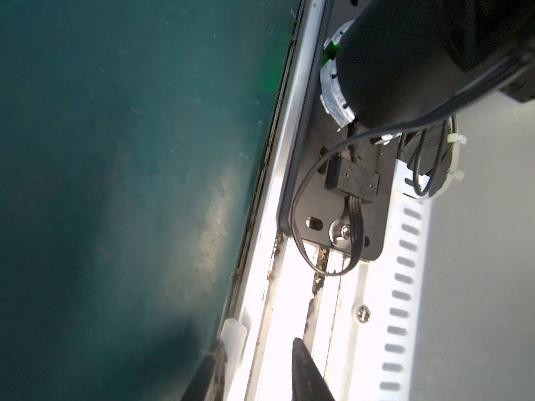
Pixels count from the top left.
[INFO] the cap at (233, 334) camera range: 4 inches
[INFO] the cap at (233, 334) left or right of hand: left
